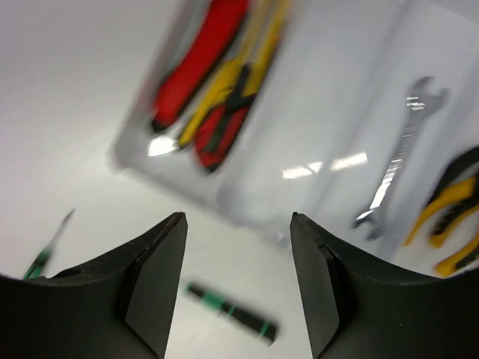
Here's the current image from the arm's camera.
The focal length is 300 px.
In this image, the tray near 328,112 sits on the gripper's right.
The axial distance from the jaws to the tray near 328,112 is 14.5cm.
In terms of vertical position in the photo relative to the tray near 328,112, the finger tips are further down.
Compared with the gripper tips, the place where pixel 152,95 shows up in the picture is higher.
